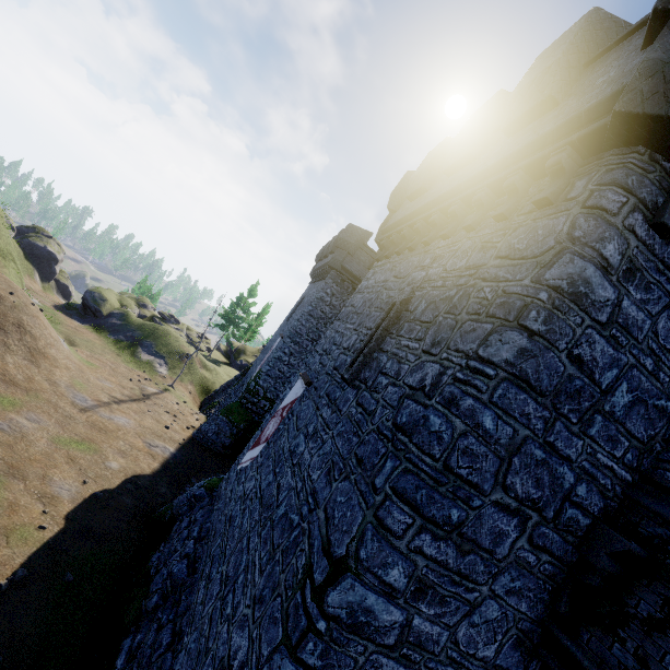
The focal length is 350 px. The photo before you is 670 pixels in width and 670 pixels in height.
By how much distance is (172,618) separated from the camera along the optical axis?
8.05m

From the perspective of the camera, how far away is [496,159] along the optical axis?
288 inches

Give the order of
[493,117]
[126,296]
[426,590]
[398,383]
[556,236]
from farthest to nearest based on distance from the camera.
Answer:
[126,296] → [493,117] → [398,383] → [556,236] → [426,590]

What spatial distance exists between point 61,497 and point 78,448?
3.18m

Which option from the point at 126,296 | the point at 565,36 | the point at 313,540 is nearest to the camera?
the point at 313,540

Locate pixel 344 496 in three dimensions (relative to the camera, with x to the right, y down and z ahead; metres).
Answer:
(0.16, 2.46, 5.32)

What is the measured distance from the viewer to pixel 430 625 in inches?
177

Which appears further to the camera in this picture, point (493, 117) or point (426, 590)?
point (493, 117)

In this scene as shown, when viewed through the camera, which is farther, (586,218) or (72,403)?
(72,403)

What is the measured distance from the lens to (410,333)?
6.88 metres

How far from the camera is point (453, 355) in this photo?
5.14 metres

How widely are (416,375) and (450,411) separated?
1.22 metres

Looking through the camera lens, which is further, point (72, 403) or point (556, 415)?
point (72, 403)

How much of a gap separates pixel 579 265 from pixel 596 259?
217mm

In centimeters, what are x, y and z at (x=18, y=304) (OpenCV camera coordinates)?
(-1709, -166, 1904)

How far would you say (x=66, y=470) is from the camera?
1326cm

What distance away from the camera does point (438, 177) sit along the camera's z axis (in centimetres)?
1099

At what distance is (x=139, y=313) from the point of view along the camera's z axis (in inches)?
1747

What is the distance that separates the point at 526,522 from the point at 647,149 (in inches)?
205

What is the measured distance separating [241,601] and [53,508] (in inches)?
364

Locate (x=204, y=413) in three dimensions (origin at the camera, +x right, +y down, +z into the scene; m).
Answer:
(-10.50, 6.37, 28.47)

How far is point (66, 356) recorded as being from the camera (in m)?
20.8

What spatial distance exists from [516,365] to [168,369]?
3143cm
